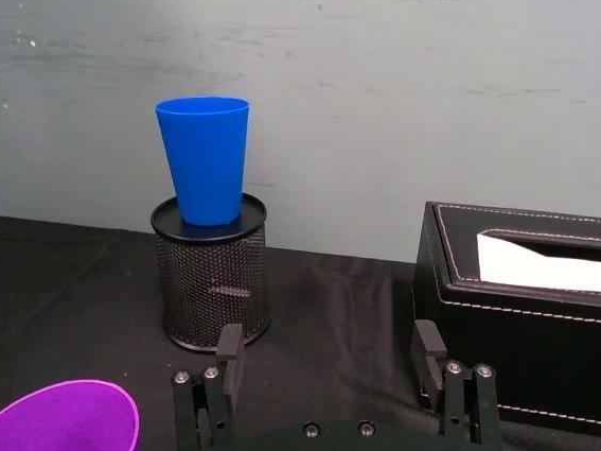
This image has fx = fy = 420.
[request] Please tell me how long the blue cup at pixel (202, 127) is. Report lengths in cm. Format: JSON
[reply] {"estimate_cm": 9.5}
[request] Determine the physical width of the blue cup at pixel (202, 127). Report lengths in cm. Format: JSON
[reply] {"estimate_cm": 5.0}
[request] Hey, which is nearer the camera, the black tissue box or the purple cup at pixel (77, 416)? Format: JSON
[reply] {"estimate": "purple cup"}
